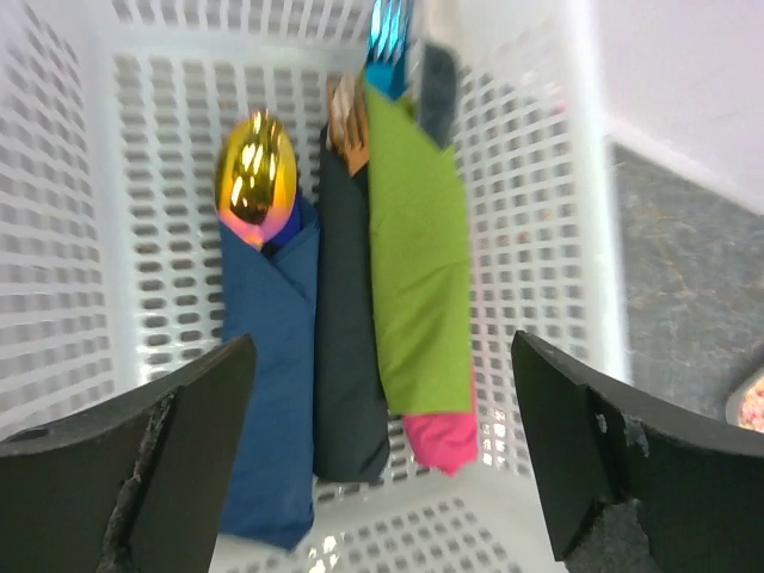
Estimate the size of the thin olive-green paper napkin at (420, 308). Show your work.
Actual size ≈ 15.3 cm
Opposite edges: (416, 125), (423, 412)
Size in pixels = √((423 − 416)² + (412 − 125)²) = 287 px
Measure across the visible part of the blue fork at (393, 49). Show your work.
Actual size ≈ 2.1 cm
Opposite edges: (369, 48), (408, 51)
Size in pixels = √((408 − 369)² + (51 − 48)²) = 39 px
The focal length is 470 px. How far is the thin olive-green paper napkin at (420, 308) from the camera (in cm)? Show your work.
Distance from the camera = focal length × actual size ÷ size in pixels = 470 × 15.3 ÷ 287 = 25.1 cm
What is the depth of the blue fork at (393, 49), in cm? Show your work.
Distance from the camera = focal length × actual size ÷ size in pixels = 470 × 2.1 ÷ 39 = 25.3 cm
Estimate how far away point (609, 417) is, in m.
0.086
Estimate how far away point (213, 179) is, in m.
0.251
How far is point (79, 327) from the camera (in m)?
0.205
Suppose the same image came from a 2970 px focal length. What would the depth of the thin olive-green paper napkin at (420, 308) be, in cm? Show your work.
Distance from the camera = focal length × actual size ÷ size in pixels = 2970 × 15.3 ÷ 287 = 158.3 cm
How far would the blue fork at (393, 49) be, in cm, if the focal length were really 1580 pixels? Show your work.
Distance from the camera = focal length × actual size ÷ size in pixels = 1580 × 2.1 ÷ 39 = 85.1 cm
